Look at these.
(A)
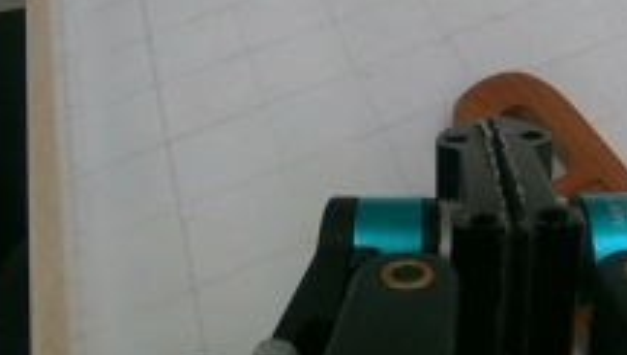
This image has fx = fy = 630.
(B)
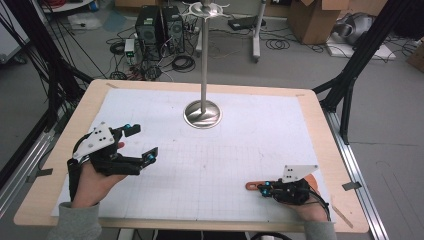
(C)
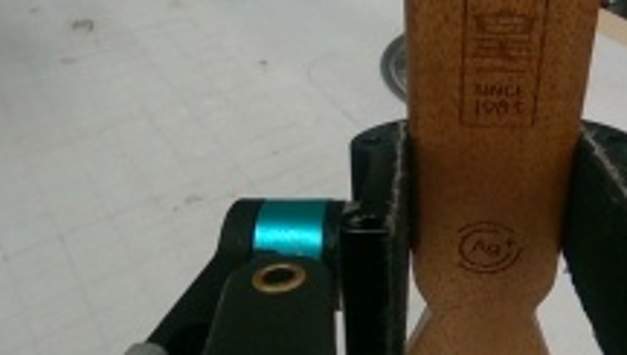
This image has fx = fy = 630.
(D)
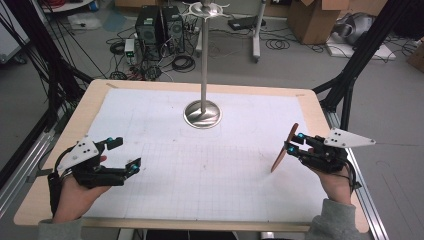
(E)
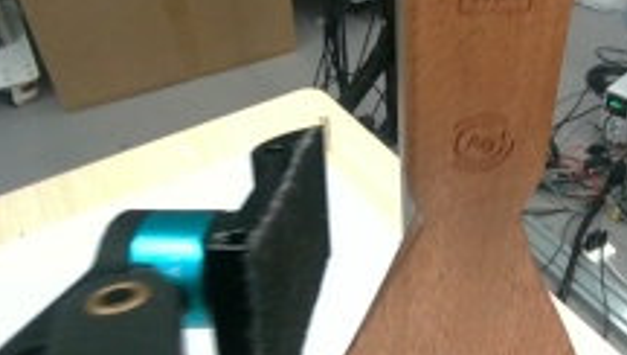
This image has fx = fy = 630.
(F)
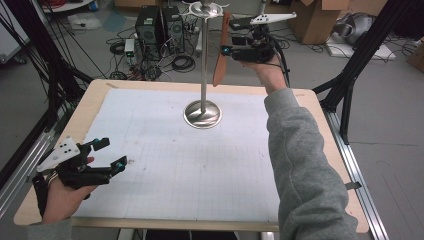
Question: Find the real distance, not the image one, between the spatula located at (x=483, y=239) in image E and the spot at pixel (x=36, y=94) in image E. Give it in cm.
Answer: 211.6 centimetres.

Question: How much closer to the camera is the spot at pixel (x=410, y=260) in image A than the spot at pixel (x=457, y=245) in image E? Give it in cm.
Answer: 4.9 centimetres.

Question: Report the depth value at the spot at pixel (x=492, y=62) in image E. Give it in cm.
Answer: 9.8 centimetres.

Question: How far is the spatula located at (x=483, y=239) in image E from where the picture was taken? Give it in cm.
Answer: 11.9 centimetres.

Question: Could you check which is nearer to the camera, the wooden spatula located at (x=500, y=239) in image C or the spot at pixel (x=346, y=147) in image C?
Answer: The wooden spatula located at (x=500, y=239) in image C.

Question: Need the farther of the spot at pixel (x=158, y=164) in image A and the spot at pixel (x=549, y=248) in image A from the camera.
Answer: The spot at pixel (x=158, y=164) in image A.

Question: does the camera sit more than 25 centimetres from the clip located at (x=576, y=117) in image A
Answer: No.

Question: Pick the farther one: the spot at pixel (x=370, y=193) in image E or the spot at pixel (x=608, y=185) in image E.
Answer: The spot at pixel (x=608, y=185) in image E.

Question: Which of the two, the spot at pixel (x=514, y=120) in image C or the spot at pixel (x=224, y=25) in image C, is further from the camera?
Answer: The spot at pixel (x=224, y=25) in image C.

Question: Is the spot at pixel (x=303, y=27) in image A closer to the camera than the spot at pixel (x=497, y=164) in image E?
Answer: No.

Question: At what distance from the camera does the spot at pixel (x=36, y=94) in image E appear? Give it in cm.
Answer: 204.2 centimetres.

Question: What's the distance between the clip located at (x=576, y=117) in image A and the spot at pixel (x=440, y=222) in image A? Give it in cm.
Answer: 6.0 centimetres.

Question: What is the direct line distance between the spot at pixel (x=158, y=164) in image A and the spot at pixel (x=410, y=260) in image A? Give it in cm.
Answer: 9.5 centimetres.

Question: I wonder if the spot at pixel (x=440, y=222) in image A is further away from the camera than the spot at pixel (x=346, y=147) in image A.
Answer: No.

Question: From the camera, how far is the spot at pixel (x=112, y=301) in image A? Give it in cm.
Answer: 13.7 centimetres.

